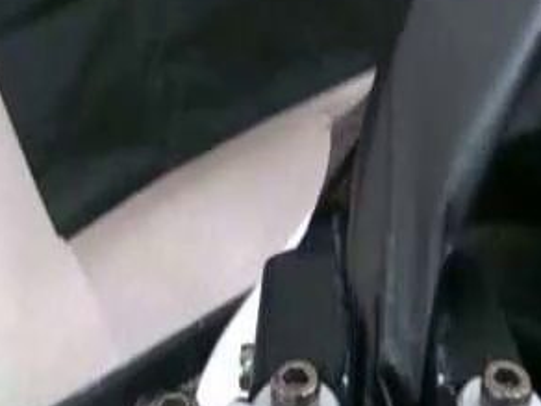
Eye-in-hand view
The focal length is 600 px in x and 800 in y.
How much extra distance from the camera does point (391, 151) have compared with point (441, 390) in cm? Digits only.
2.4

distance point (165, 312) and point (17, 47)
(in cm) Digits only.
23.4

Depth reading at point (17, 47) in cm? Digits only.
38.3

Checking: how far is point (165, 312) from my camera right now in cm? Digits only.
55.5

quick q: point (30, 362) under 32cm from the cam?
no

Next, the distance between point (369, 280) and point (391, 225). (in cm) Digits only.
0.8

